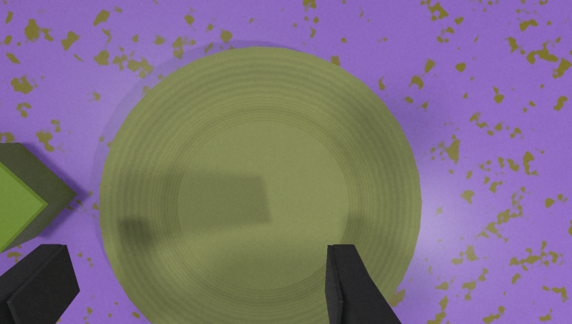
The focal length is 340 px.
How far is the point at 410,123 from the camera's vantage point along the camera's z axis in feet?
0.616

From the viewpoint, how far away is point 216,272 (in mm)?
185

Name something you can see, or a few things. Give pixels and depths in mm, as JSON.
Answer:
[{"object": "block", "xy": [27, 196], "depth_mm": 155}, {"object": "plate", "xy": [255, 190], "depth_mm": 182}]

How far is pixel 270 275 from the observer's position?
187 mm

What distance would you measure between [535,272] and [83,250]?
258 millimetres

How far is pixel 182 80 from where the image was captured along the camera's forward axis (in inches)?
6.54

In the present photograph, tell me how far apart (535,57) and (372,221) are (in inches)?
5.07

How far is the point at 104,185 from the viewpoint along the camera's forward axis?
168 millimetres

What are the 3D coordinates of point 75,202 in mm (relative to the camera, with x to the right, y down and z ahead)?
(-113, 22, 182)

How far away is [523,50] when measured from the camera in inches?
7.38

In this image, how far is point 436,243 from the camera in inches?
7.65

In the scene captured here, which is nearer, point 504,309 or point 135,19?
point 135,19

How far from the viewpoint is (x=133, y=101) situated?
0.179 m

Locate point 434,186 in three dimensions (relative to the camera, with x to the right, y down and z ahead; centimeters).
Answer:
(8.4, 1.4, 19.1)

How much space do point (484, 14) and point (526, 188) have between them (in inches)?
3.95

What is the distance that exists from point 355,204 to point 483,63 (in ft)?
0.344
